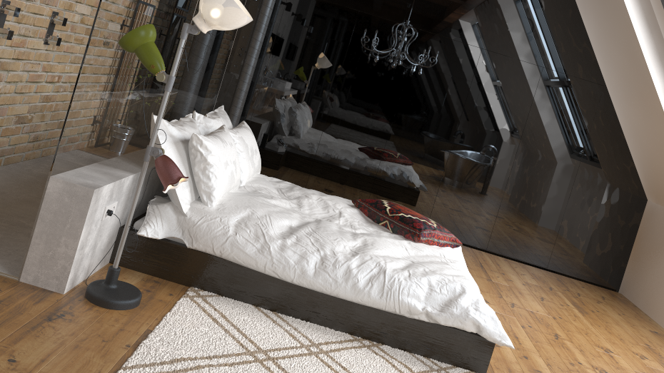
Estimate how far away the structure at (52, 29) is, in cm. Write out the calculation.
Edge pixels: (56, 11), (47, 45)
Physical size ≈ 25.4 cm
Size in the image = sqrt((56 - 47)^2 + (45 - 11)^2) = 35 px
Focal length ≈ 630 px
Distance from the camera = focal length * physical size / size in the image = 630 * 25.4 / 35 = 457.2 cm
